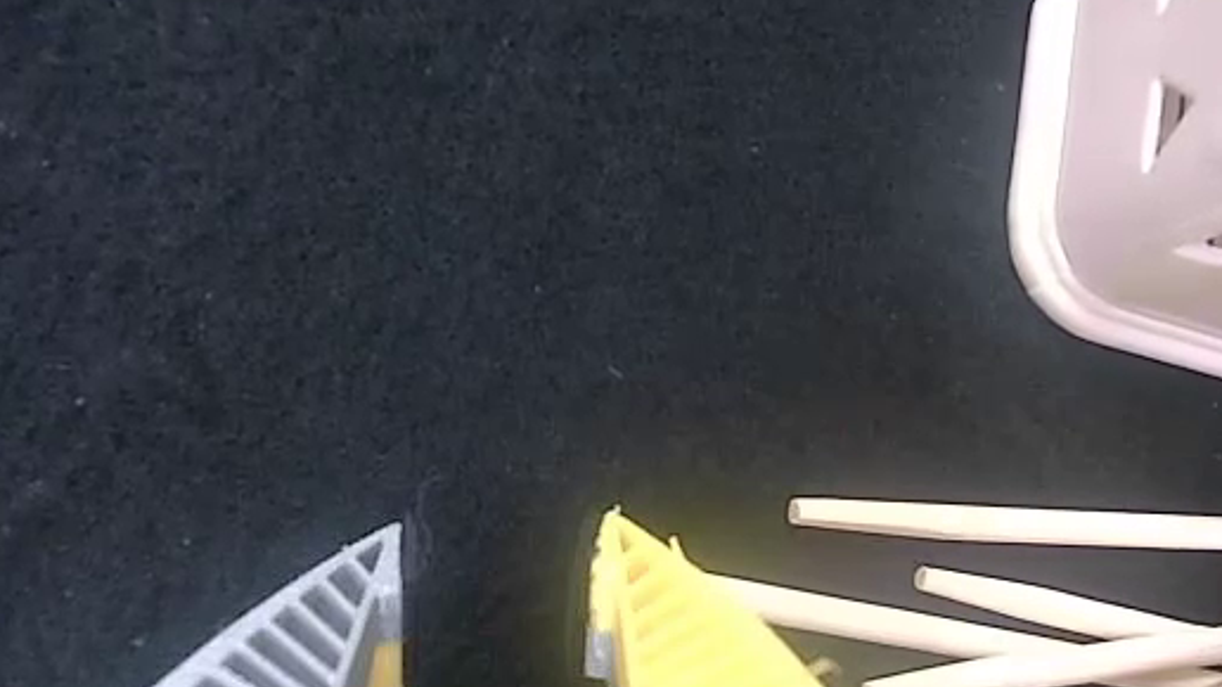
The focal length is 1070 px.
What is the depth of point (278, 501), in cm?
14.8
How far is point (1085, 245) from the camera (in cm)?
16.2
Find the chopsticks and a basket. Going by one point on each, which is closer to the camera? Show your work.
Chopsticks: at (1028, 610), depth: about 16.5 cm
Basket: at (1182, 162), depth: about 13.9 cm
Depths: 13.9 < 16.5
Closer to the camera: basket
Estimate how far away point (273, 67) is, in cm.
15.7
